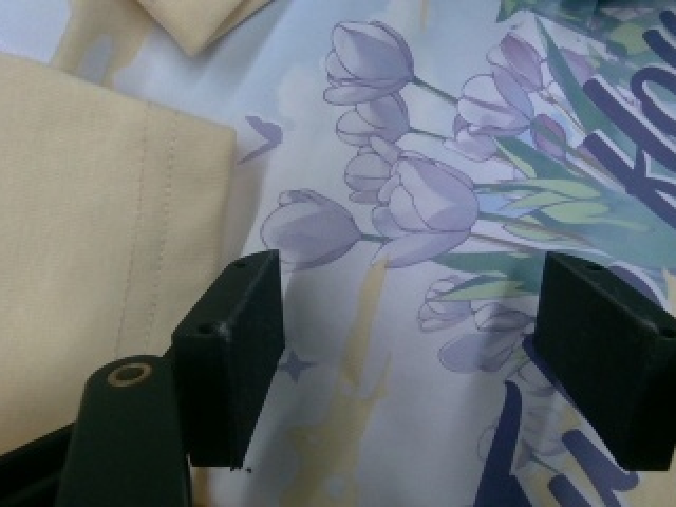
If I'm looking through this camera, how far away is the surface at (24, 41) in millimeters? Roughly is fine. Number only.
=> 125
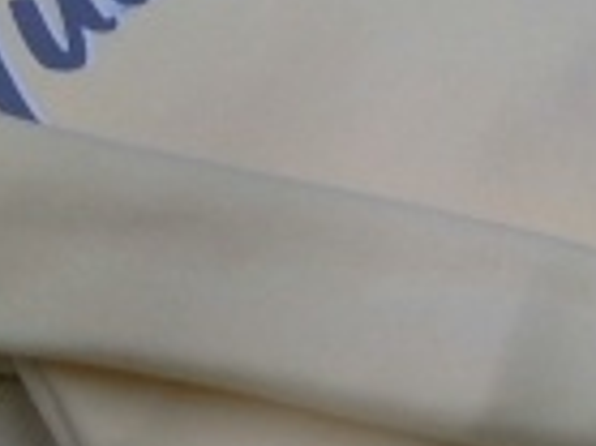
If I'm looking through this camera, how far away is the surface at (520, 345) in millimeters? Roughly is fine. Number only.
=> 152
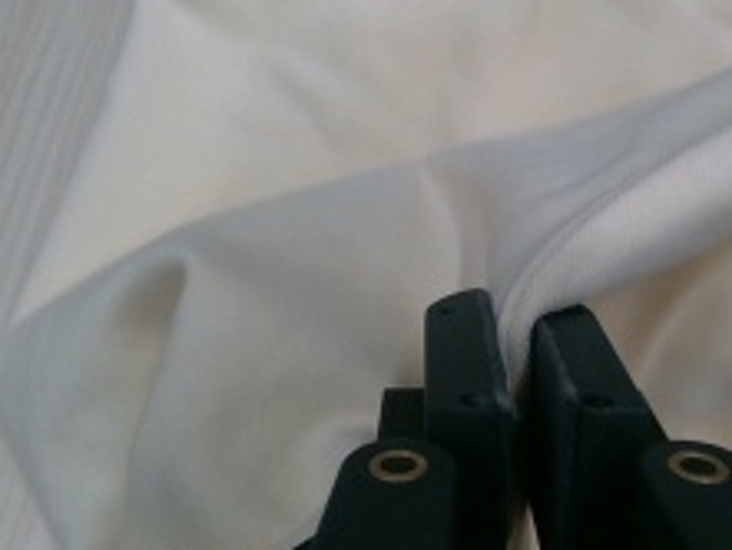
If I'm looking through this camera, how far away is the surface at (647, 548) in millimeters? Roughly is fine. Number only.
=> 68
